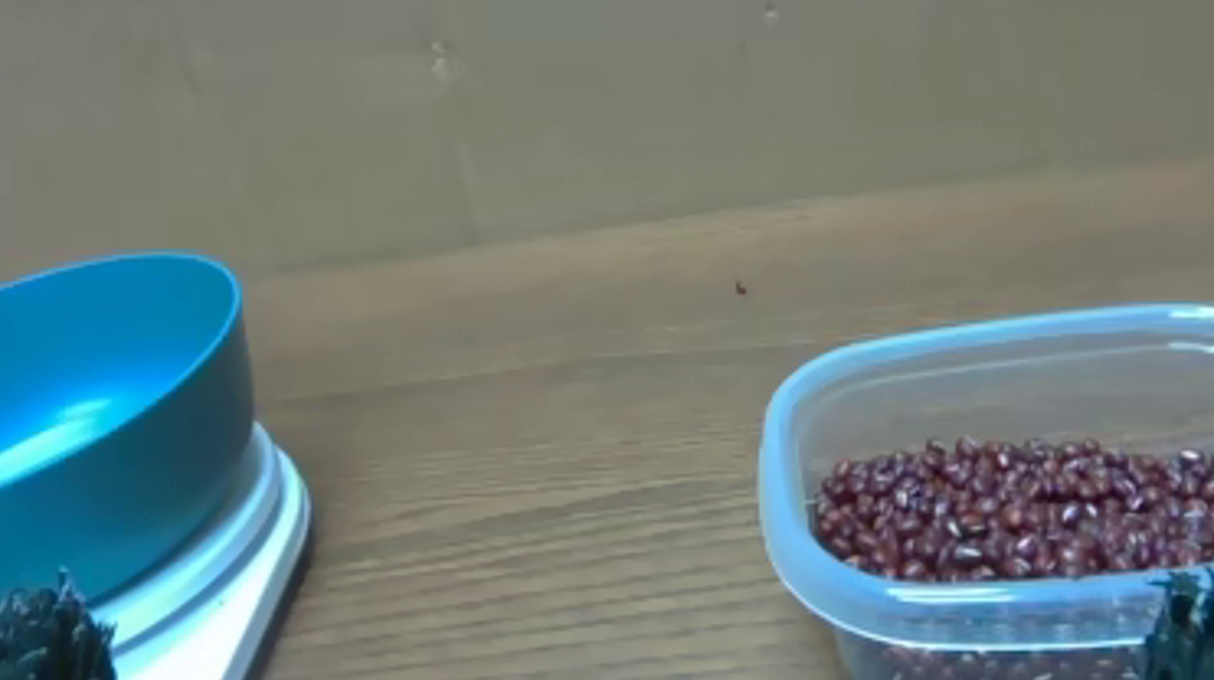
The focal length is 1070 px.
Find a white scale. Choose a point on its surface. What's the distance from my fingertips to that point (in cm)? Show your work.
Where the fingertips would meet: at (630, 647), depth ≈ 9.5 cm
White scale: at (194, 616), depth ≈ 35.0 cm
Forward = object depth - fingertip depth = 35.0 - 9.5 = 25.5 cm
Right of the fingertips ≈ -14.5 cm
Down from the fingertips ≈ 8.4 cm
Distance = √(forward² + right² + down²) = √(25.5² + (-14.5)² + 8.4²) = 30.5 cm
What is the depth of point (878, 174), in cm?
61.6
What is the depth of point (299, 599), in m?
0.386
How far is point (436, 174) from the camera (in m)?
0.636
